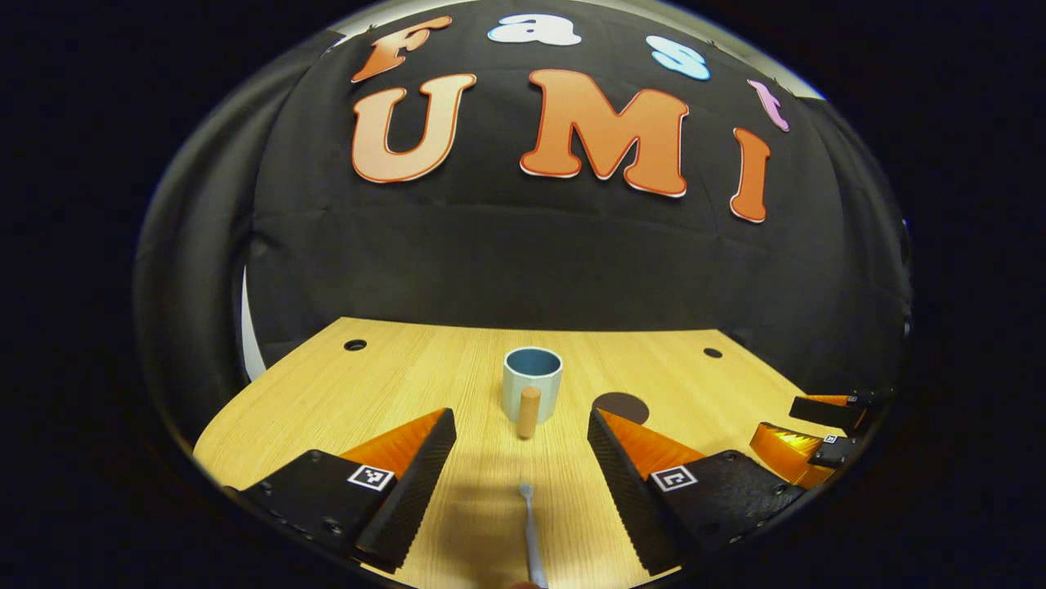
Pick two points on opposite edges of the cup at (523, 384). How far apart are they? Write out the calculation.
Actual size ≈ 7.4 cm
Endpoints: (502, 383), (559, 386)
Apparent size = √((559 - 502)² + (386 - 383)²) = 57 px
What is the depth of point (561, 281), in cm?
55.6
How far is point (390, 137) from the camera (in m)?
0.406
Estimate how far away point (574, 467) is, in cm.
26.7
